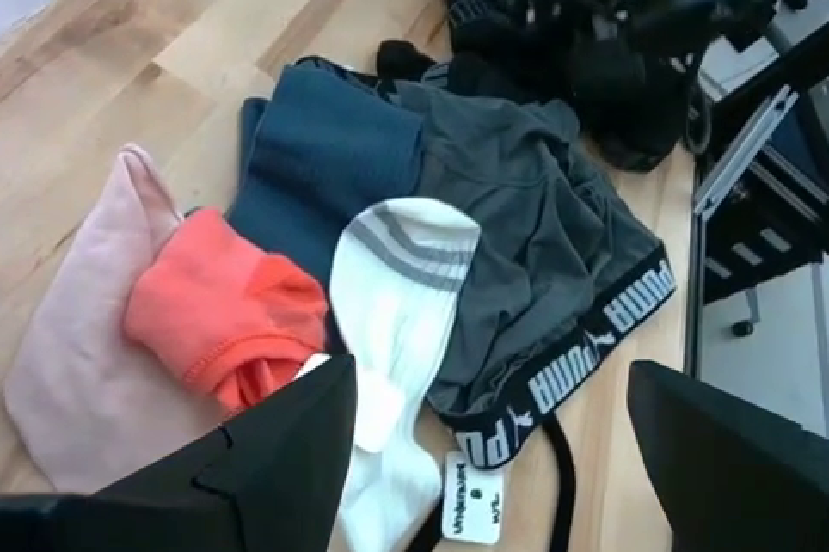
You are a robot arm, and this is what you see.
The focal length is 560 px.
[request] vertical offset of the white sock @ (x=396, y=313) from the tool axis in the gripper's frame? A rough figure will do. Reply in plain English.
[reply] Move 7 centimetres down.
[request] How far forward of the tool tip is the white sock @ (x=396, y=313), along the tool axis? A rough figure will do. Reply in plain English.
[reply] It's 20 centimetres.
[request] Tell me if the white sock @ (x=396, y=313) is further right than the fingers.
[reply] Nope.
